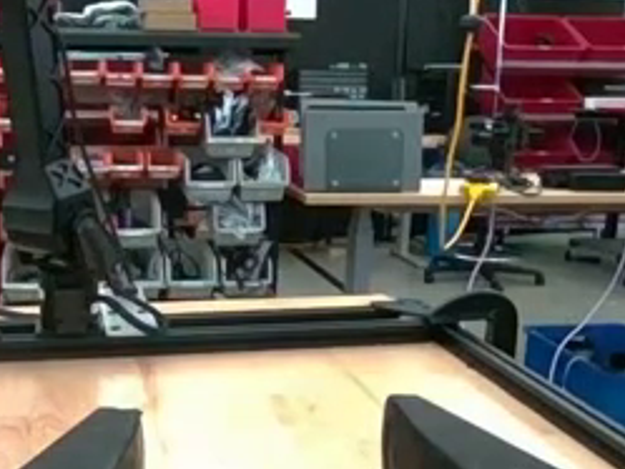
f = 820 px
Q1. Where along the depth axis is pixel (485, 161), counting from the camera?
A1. Approximately 280.3 cm.

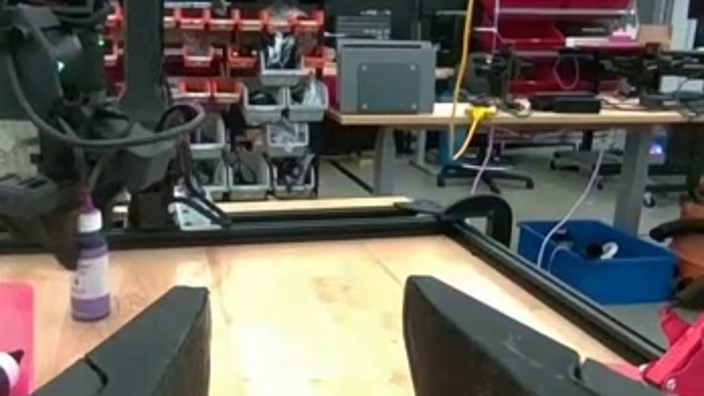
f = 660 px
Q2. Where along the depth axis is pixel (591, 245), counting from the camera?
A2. Approximately 270.0 cm.

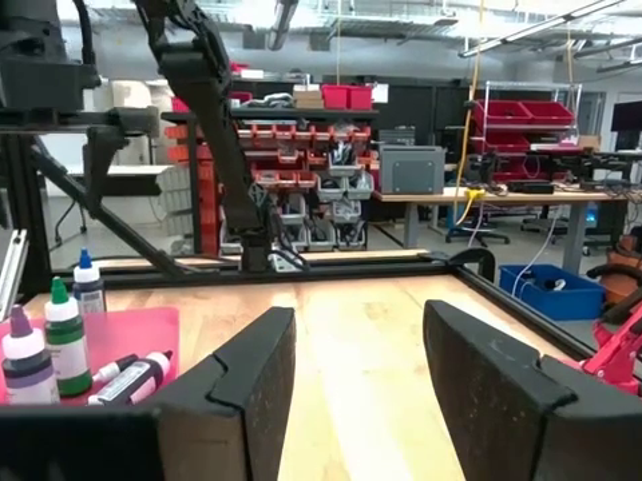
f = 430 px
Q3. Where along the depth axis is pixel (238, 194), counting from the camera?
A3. Approximately 67.9 cm.

